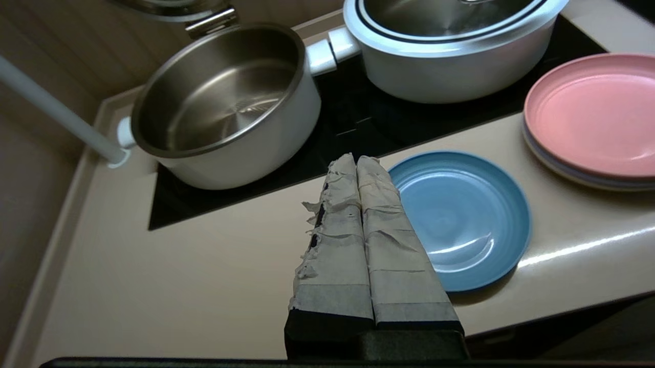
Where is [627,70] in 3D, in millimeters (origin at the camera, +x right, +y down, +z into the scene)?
(395, -155, 435)

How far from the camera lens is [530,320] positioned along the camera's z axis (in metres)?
0.350

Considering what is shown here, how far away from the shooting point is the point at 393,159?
1.674 ft

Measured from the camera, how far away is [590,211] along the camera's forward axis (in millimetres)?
393

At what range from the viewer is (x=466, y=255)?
40.1 centimetres

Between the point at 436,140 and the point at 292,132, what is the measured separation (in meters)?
0.222

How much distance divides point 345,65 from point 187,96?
32.7 centimetres

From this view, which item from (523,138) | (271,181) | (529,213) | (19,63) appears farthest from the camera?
(19,63)

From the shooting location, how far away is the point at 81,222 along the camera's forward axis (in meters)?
0.630

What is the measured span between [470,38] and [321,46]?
0.808ft

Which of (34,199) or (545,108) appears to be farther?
(34,199)

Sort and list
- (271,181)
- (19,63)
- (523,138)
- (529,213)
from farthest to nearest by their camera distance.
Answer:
(19,63)
(271,181)
(523,138)
(529,213)

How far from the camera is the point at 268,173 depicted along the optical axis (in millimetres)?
547

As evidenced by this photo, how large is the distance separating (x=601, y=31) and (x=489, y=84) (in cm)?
22.2

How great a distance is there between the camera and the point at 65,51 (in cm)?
74.9

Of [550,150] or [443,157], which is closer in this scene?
[550,150]

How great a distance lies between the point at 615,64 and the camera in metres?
0.438

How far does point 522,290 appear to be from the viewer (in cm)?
36.8

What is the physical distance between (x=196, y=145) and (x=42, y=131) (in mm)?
347

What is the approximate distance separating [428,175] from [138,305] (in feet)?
1.540

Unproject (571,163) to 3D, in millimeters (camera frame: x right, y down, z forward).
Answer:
(283, -28, 381)

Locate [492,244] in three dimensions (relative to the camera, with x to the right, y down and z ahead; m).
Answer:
(0.198, 0.068, 0.398)

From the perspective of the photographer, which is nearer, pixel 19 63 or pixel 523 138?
pixel 523 138
